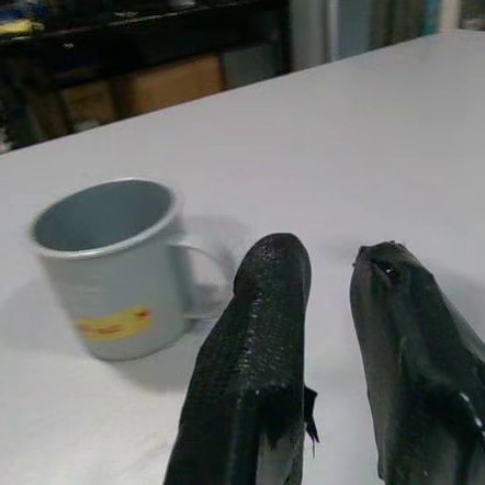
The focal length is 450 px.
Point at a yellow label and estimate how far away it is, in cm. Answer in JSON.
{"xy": [112, 325], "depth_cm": 24.1}
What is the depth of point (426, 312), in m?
0.069
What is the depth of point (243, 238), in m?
0.347
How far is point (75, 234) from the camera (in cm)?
27.0
